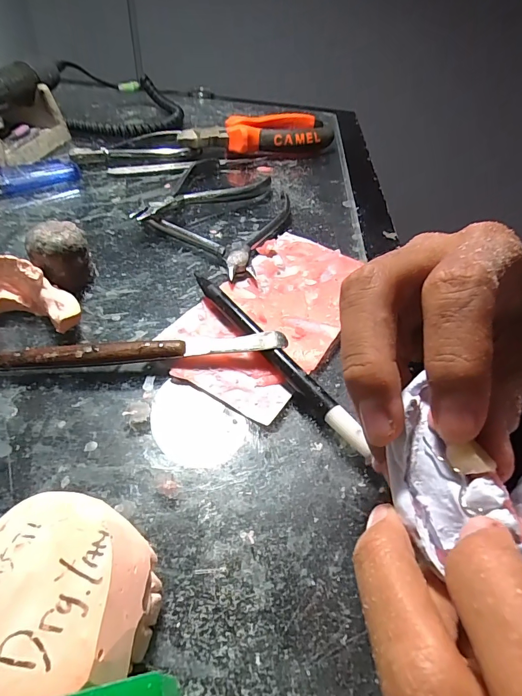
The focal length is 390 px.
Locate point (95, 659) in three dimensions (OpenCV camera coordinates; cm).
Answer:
(-3.9, 7.4, 9.3)

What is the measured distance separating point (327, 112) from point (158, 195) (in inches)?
11.85

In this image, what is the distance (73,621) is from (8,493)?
6.9 cm

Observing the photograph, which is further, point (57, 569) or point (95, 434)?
point (95, 434)

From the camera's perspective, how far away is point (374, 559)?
0.089 metres

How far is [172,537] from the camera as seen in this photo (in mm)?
143

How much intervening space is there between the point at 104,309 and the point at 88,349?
4.1 cm

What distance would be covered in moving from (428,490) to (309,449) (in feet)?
0.219

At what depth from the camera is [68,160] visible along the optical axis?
318 mm

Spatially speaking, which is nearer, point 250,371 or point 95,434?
point 95,434

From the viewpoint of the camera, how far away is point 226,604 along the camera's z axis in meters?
0.130

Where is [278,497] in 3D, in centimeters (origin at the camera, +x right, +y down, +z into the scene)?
(0.7, 6.0, 15.6)

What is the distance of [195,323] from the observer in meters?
0.210

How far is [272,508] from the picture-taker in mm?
153

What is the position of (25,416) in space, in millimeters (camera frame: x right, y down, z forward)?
(-100, 29, 168)

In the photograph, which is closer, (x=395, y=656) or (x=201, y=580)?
(x=395, y=656)

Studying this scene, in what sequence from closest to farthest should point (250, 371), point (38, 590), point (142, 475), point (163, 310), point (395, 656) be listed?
point (395, 656), point (38, 590), point (142, 475), point (250, 371), point (163, 310)

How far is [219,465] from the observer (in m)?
0.161

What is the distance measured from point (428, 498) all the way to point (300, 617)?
0.062 metres

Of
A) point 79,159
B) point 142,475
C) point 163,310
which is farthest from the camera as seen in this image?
point 79,159

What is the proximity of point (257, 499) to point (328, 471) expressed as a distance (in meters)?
0.032

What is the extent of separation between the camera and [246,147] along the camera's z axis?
36.1 cm

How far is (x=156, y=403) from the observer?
0.176 meters
